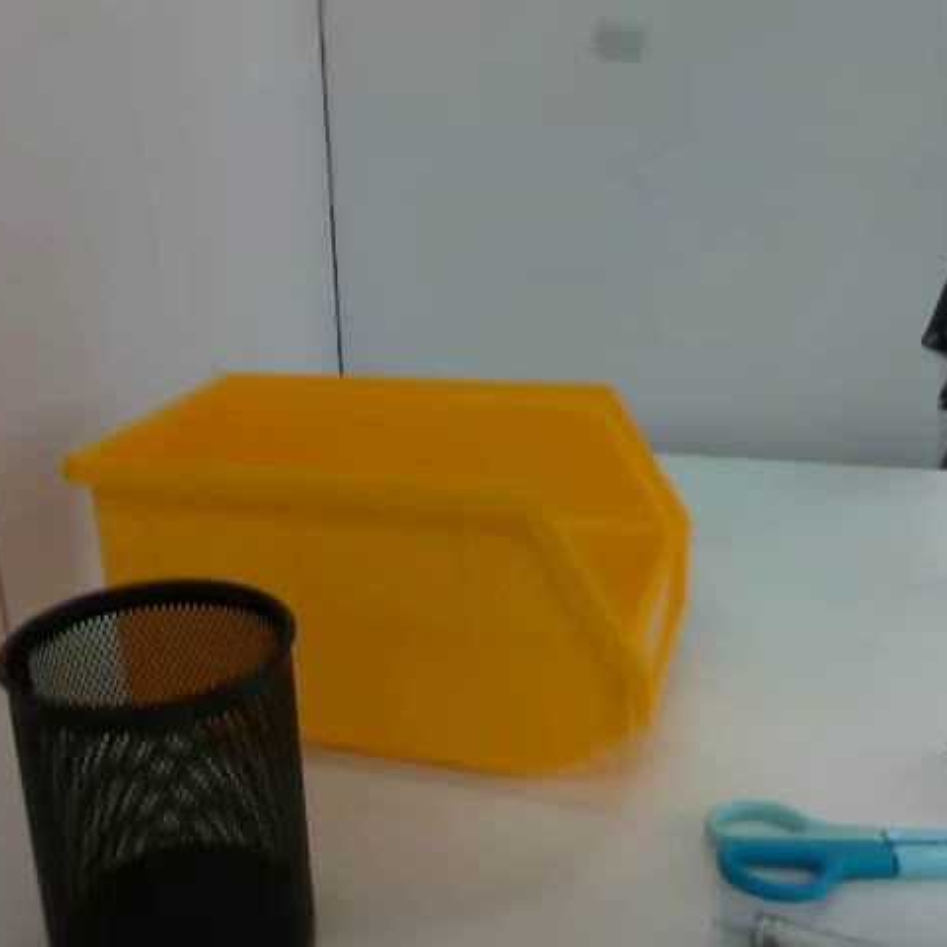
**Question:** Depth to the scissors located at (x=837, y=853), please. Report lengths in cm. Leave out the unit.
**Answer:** 37.3

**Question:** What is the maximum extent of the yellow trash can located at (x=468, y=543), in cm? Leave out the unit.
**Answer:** 23.5

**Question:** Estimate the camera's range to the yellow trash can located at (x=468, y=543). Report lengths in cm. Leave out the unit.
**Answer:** 40.8

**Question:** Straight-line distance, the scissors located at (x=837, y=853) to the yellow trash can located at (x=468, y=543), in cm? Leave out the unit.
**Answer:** 14.8

